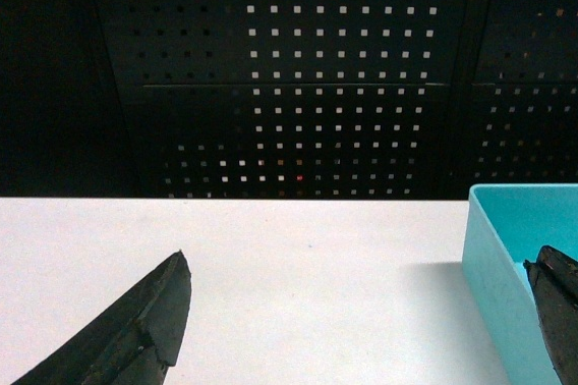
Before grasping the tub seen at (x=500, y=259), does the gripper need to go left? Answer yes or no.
No
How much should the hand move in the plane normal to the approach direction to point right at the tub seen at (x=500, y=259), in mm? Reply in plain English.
The gripper should go 138 millimeters right and 164 millimeters down.
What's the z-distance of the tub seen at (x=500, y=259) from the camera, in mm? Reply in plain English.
It's roughly 343 millimeters from the lens.
